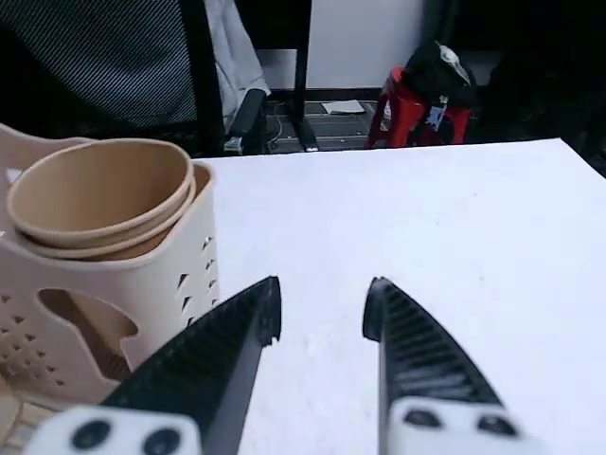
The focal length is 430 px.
(1) Say the depth of the basket at x=114, y=313.
A. 189 mm
B. 338 mm
Solution: A
(2) Out of the surface at x=517, y=127 and the surface at x=108, y=100, which one is the farther away?
A. the surface at x=108, y=100
B. the surface at x=517, y=127
Solution: B
(3) does the camera sit more than 2000 mm from the surface at x=400, y=82
A. Yes
B. No
Solution: B
(4) Can you estimate how far the surface at x=373, y=42 is from the basket at x=114, y=313?
A. 241 mm
B. 1001 mm
C. 2043 mm
D. 491 mm
Solution: C
(5) how much further is the surface at x=373, y=42 than the surface at x=111, y=130 from the cam
A. 1291 mm
B. 2459 mm
C. 678 mm
D. 4683 mm
Solution: A
(6) Using depth, how far is the surface at x=517, y=127 from the surface at x=108, y=100?
A. 3766 mm
B. 1982 mm
Solution: B
(7) Say which is nearer to the lens: the surface at x=383, y=39 or the surface at x=39, y=27.
A. the surface at x=39, y=27
B. the surface at x=383, y=39
Solution: A
(8) Give me the direct distance from the surface at x=400, y=82 to the surface at x=383, y=39.
A. 1037 mm
B. 672 mm
Solution: B
